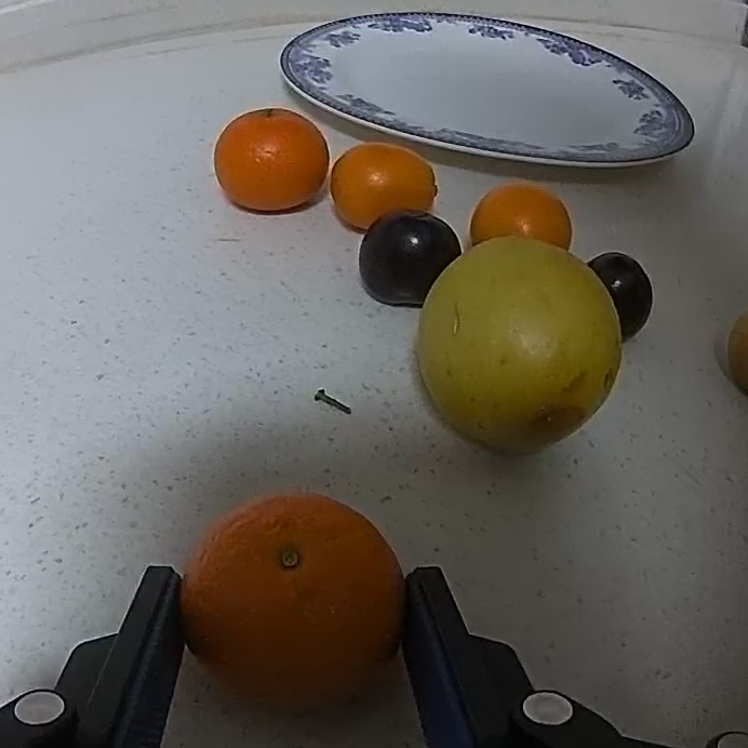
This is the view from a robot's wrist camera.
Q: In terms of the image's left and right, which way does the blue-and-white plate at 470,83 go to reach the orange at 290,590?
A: left
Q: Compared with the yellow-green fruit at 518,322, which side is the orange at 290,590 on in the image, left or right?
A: left
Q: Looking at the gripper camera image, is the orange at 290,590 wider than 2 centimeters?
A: Yes
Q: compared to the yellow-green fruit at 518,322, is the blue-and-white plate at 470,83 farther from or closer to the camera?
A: farther
